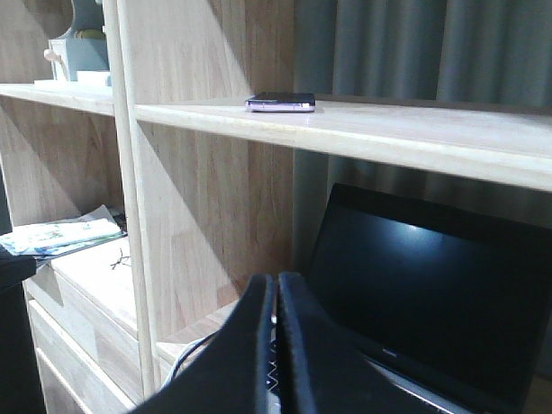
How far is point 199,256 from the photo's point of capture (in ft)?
2.13

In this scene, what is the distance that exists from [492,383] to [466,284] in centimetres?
10.8

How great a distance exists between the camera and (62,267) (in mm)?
859

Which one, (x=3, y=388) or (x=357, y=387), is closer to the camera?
(x=357, y=387)

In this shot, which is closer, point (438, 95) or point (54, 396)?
point (438, 95)

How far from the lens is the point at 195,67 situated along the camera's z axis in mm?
578

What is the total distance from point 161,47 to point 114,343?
47.3 cm

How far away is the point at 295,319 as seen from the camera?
0.09 metres

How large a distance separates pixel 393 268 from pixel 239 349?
1.750ft

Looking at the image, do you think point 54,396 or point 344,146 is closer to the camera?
point 344,146

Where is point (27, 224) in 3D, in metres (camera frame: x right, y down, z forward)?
(-0.587, 0.041, 1.060)

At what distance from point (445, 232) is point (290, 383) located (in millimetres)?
513

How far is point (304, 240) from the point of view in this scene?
828mm

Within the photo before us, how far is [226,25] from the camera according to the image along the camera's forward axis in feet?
1.98

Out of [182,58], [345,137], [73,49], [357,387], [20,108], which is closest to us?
[357,387]

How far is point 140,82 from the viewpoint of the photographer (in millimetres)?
524

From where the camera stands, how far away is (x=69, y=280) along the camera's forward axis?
82.1cm

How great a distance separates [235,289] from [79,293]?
29.2 cm

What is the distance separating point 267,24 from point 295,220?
339mm

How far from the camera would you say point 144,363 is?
65.7cm

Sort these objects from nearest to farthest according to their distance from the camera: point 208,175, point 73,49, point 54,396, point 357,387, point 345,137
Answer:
point 357,387 → point 345,137 → point 208,175 → point 73,49 → point 54,396

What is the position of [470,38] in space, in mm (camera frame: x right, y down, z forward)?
(261, -227, 598)

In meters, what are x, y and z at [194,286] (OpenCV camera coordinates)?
(-0.120, 0.117, 0.656)
